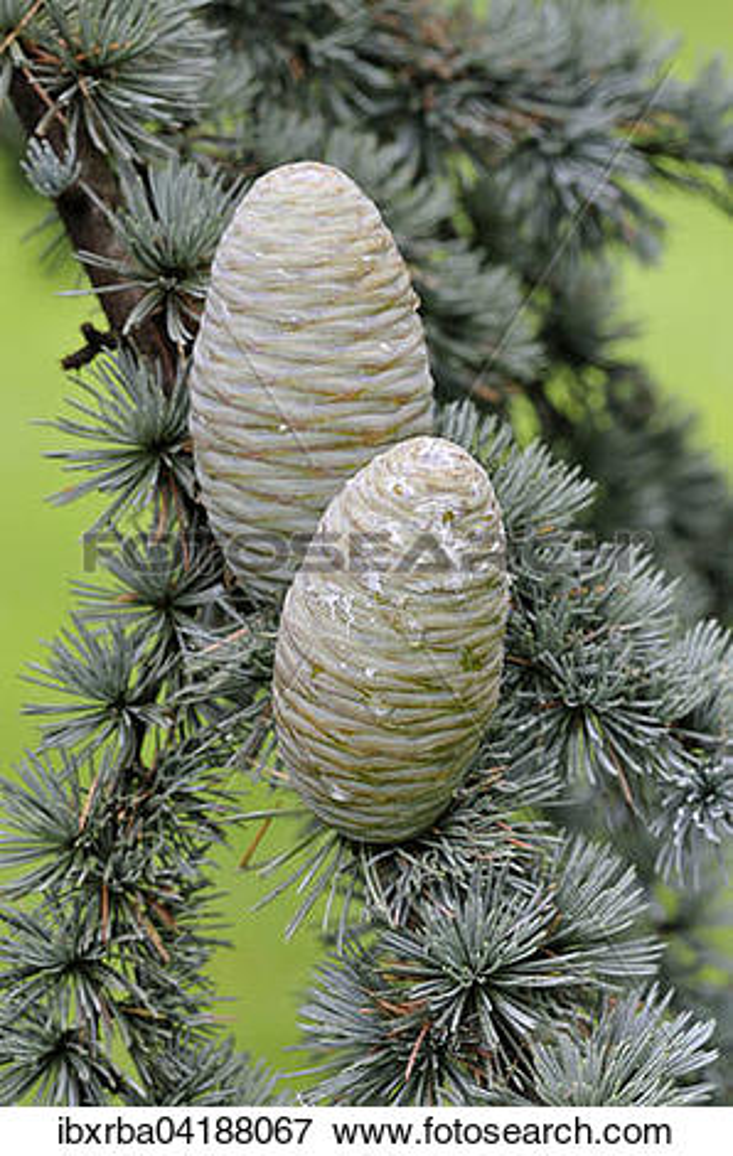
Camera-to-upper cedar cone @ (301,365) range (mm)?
It's about 399 mm away.
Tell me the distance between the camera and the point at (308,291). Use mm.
Depth: 397 mm.
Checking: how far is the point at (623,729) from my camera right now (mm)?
Roughly 434 mm from the viewpoint.
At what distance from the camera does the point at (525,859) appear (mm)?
It's about 414 mm away.
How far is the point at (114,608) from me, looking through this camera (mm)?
The point at (114,608) sits about 436 mm away.
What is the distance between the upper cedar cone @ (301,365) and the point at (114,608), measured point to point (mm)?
I get 69 mm.
